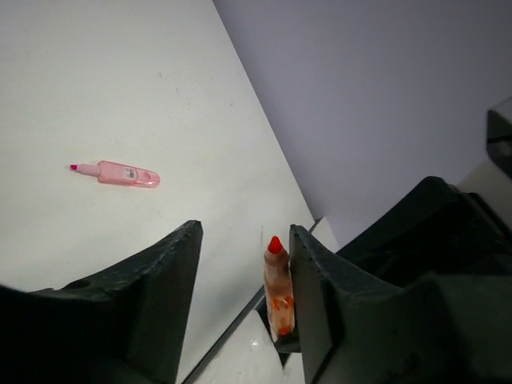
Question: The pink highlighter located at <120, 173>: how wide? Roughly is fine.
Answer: 3 cm

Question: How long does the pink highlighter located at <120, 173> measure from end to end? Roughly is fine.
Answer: 11 cm

